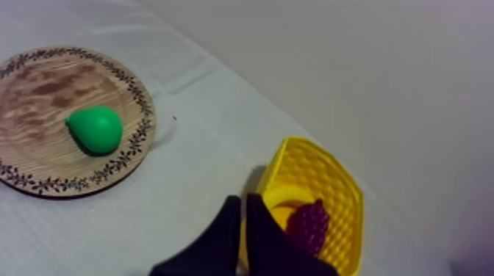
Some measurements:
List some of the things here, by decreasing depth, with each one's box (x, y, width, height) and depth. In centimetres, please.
- yellow plastic basket: [257, 137, 106, 139], 47.4 cm
- purple toy grapes: [287, 199, 43, 57], 42.3 cm
- round wooden plate: [0, 48, 156, 149], 35.0 cm
- green toy pear: [65, 106, 58, 49], 31.9 cm

